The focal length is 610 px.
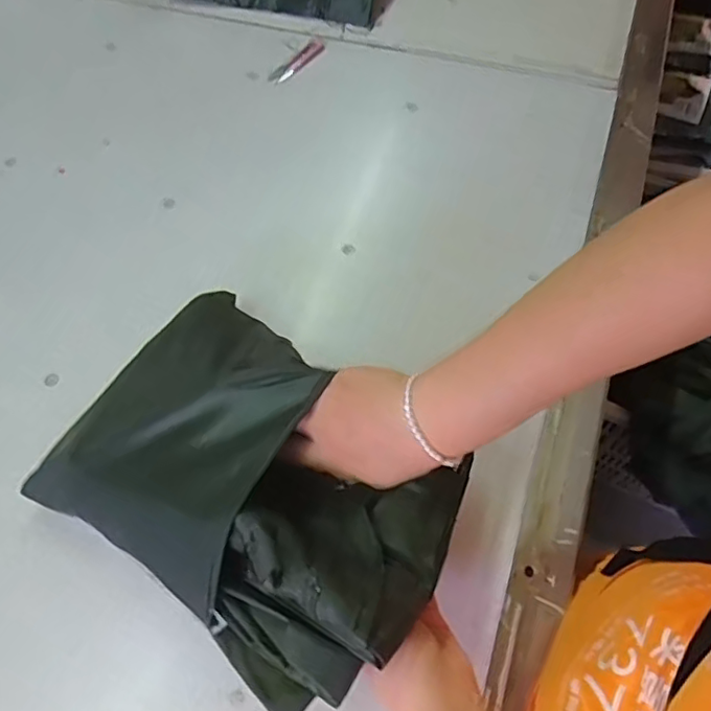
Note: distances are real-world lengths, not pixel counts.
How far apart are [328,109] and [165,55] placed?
0.27 metres

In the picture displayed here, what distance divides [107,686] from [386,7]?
888mm

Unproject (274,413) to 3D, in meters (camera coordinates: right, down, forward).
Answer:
(-0.054, 0.038, 0.402)

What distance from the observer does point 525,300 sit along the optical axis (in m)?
0.33

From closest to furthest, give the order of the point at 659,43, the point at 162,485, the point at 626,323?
the point at 626,323 < the point at 162,485 < the point at 659,43

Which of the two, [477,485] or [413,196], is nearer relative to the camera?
[477,485]

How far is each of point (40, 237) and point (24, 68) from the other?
30.3cm

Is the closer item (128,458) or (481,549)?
(128,458)

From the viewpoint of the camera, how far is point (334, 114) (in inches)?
29.51

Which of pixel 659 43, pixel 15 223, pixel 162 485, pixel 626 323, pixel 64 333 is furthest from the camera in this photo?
pixel 659 43

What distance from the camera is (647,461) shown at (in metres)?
0.98

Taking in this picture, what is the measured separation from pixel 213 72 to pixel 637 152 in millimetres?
550

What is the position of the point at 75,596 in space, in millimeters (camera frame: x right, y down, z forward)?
(-226, 195, 491)

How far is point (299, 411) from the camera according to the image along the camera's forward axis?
40.3cm

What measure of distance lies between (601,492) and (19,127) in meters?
1.42

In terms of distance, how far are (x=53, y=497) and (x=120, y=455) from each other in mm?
112

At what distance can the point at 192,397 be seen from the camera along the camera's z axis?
42.1 cm

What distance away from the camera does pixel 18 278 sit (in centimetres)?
66.6

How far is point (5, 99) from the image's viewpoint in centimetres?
79.8

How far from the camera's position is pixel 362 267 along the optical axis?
64.4 cm

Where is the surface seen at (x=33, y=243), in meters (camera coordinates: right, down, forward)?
(-0.365, -0.128, 0.689)

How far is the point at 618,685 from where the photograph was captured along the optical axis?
1.094 ft

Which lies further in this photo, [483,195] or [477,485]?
[483,195]
